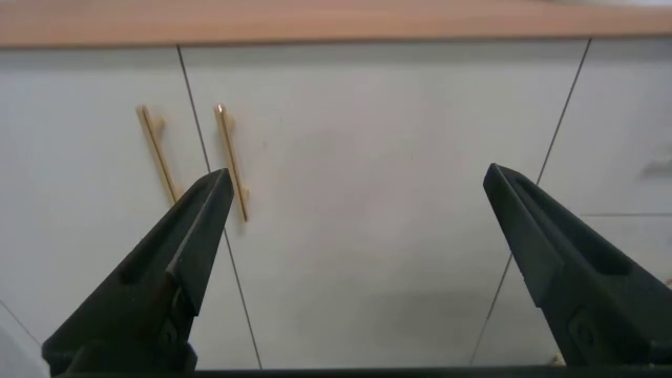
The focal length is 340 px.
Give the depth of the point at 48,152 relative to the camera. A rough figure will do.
36 cm
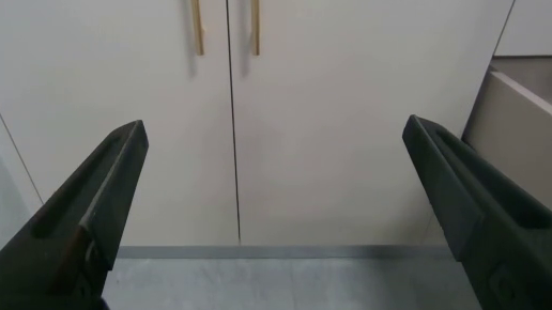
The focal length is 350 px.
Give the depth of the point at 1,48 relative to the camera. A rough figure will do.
47 cm
